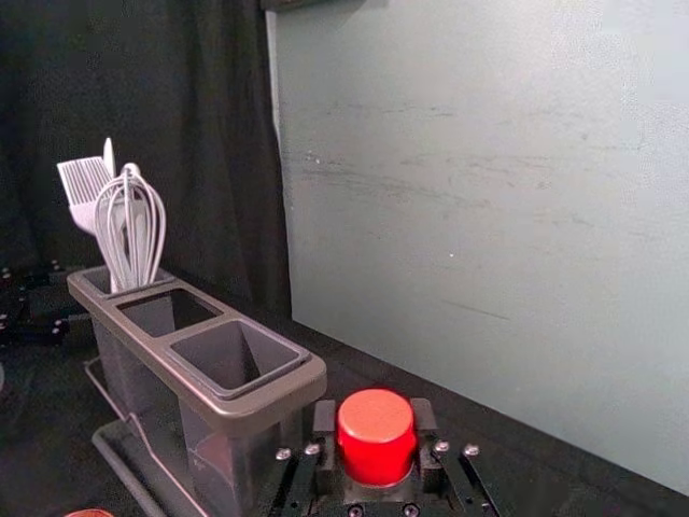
Prompt: Which is closer to where the photo was taken from, the spot at (x=236, y=480) or the spot at (x=563, y=282)? Tell me briefly.
Response: Closer: the spot at (x=236, y=480)

Prompt: The spot at (x=193, y=461) is how far from the camera? Answer in a sentence.
Response: I'd say 24.5 centimeters.

Prompt: Quick one: depth of the spot at (x=230, y=357)? Tell me briefly.
Response: 25.4 centimeters.

